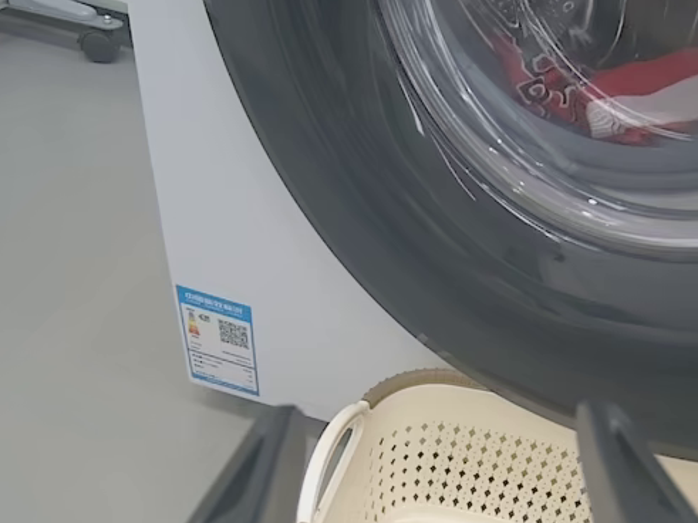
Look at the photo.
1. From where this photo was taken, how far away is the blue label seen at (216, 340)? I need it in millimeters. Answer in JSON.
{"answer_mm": 497}
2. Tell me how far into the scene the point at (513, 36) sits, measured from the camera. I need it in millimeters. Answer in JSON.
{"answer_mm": 323}
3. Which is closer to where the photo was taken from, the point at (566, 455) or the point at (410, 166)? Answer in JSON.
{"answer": "point at (410, 166)"}
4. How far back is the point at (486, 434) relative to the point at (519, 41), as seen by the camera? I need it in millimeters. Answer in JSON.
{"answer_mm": 124}
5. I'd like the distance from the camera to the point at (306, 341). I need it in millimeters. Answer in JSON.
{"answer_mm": 467}
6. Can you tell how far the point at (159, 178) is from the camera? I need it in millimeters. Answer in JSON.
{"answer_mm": 433}
